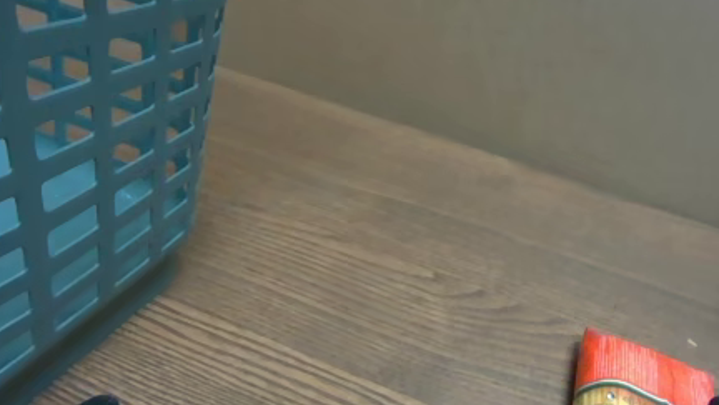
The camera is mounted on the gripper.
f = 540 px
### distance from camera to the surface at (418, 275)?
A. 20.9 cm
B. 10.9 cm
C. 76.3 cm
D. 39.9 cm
D

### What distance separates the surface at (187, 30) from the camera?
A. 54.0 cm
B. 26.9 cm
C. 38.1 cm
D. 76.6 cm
B

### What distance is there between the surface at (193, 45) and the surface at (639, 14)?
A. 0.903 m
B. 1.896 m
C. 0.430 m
C

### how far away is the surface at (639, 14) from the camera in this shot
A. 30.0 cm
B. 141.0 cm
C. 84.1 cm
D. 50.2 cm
D

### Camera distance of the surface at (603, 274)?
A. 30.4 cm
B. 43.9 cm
B

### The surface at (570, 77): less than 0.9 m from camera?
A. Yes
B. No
A

